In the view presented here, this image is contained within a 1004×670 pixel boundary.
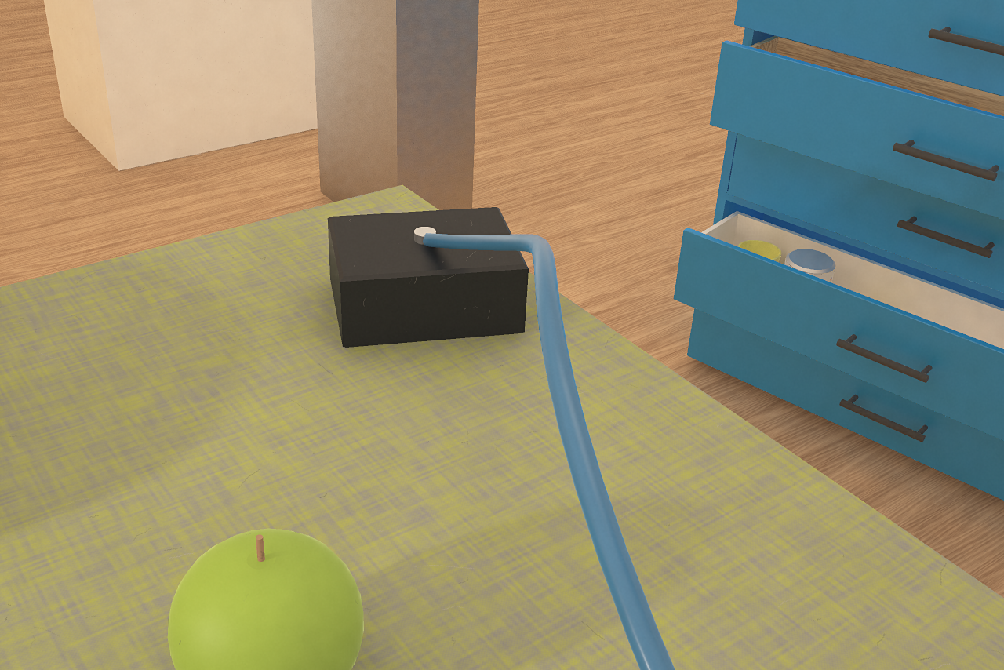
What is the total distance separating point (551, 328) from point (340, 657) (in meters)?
0.14

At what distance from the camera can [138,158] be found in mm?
2491

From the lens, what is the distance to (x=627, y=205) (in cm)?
244.9

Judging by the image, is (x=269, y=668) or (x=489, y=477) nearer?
(x=269, y=668)

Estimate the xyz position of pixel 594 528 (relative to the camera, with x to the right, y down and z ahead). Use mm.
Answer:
(23, 49, 281)

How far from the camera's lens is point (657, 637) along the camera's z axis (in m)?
0.27

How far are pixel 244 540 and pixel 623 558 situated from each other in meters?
0.17

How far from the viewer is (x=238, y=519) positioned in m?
0.49

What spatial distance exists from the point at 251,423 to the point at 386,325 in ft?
0.32

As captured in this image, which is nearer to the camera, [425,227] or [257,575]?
[257,575]

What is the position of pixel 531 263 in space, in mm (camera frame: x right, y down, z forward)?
(58, -140, 2207)

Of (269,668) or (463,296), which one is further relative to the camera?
(463,296)

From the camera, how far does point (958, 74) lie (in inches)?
55.91

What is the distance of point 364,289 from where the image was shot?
0.59 meters

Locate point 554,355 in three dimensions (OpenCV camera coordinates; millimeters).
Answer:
(15, 6, 322)

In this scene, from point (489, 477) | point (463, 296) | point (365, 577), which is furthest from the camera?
point (463, 296)

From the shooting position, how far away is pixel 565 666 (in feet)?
1.42

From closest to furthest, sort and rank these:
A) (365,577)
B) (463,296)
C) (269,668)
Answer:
(269,668), (365,577), (463,296)

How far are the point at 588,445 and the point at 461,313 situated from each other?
12.78 inches

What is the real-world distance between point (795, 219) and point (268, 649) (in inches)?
59.34

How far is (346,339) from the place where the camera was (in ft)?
2.00

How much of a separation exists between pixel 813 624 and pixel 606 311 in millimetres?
1620

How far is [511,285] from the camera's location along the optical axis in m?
0.61
